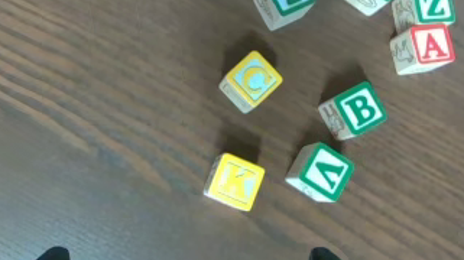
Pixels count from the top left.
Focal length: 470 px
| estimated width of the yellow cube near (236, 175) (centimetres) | 3 |
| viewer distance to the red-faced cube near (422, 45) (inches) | 13 |
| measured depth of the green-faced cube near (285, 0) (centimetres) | 33 |
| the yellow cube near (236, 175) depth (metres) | 0.31 |
